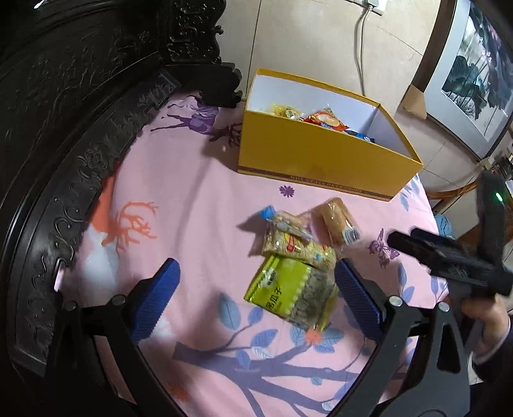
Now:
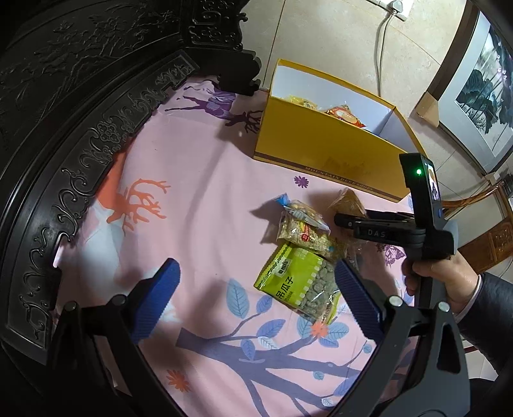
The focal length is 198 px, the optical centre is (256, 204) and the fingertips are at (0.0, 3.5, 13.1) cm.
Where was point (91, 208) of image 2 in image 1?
[85, 233]
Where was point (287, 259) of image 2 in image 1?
[275, 271]
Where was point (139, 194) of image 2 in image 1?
[130, 217]
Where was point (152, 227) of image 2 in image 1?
[144, 248]
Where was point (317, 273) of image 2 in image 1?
[306, 282]
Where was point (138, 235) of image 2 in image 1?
[130, 257]
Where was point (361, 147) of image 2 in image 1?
[346, 151]
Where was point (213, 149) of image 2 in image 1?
[198, 167]
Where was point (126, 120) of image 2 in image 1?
[111, 145]
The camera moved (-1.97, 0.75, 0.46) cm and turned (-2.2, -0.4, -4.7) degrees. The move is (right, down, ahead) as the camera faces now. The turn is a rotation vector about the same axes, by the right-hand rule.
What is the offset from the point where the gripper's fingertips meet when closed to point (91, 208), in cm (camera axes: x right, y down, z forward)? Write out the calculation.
Same point in image 1: (85, 233)
Lens distortion: too large to triangulate
Depth ≈ 21.0 cm
Right of the camera ≈ -23.7 cm
Down from the camera ≈ 0.7 cm
Offset = (right, down, depth) − fingertips = (-23.7, 0.7, 21.0) − (0.0, 3.5, 13.1) = (-23.7, -2.8, 7.9) cm
Would closing now pinch that exact spot? no
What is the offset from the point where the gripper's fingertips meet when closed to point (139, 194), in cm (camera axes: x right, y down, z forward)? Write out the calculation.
Same point in image 1: (130, 217)
Lens distortion: too large to triangulate
Depth ≈ 23.1 cm
Right of the camera ≈ -15.5 cm
Down from the camera ≈ -1.3 cm
Offset = (right, down, depth) − fingertips = (-15.5, -1.3, 23.1) − (0.0, 3.5, 13.1) = (-15.5, -4.8, 10.0) cm
Would closing now pinch that exact spot? no
